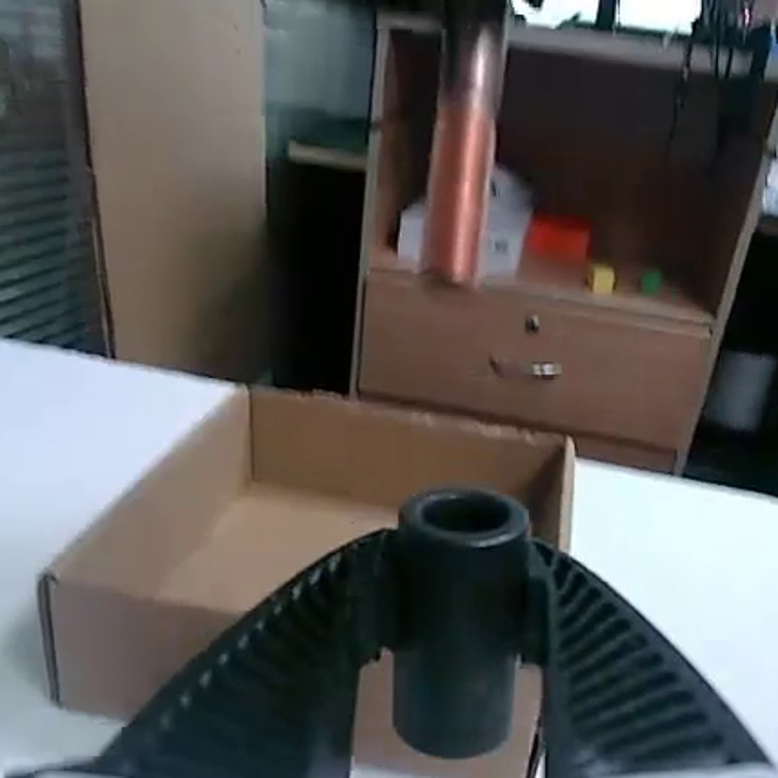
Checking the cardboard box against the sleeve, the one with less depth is the sleeve.
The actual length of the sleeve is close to 1.7 inches.
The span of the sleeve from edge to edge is 0.8 inches.
